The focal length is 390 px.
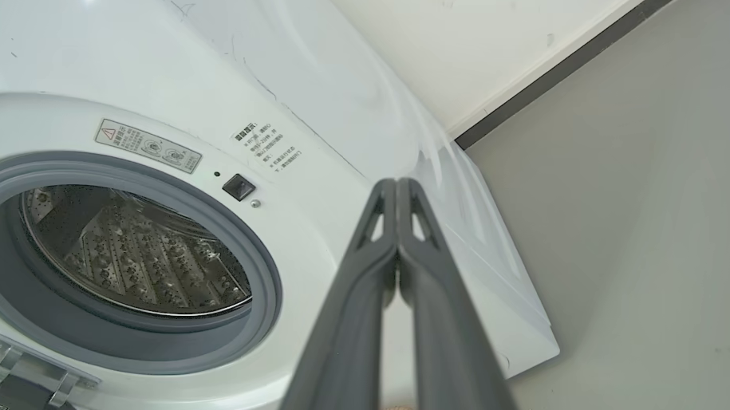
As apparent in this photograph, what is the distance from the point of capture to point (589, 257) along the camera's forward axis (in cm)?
61.2

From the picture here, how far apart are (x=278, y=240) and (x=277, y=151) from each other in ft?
0.401

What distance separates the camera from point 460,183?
26.34 inches

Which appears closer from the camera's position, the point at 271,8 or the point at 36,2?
the point at 36,2

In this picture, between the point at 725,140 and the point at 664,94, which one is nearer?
the point at 725,140

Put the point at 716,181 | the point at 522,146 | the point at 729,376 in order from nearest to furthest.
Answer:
the point at 729,376
the point at 716,181
the point at 522,146

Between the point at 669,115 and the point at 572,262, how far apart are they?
32.2 centimetres

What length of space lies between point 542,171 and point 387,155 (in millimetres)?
491

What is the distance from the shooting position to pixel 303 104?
1.117 ft

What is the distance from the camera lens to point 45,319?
0.518 m

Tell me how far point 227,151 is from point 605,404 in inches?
20.90

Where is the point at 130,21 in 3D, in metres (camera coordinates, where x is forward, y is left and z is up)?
(0.267, 0.160, 0.126)

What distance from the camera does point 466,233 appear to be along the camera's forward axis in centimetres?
51.3

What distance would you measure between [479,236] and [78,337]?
21.62 inches

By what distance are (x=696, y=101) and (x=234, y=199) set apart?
0.752 m

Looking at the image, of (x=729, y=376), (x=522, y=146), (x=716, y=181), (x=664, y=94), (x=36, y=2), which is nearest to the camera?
(x=36, y=2)

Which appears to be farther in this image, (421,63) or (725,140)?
(421,63)

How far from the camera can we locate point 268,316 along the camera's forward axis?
19.33 inches

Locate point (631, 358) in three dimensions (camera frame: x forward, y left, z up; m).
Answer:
(0.493, -0.341, -0.198)

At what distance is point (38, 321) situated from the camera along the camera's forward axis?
51.0 centimetres

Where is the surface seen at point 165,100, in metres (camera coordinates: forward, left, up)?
(0.303, 0.151, 0.080)

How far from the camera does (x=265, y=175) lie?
346 millimetres

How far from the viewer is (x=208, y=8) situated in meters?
0.301
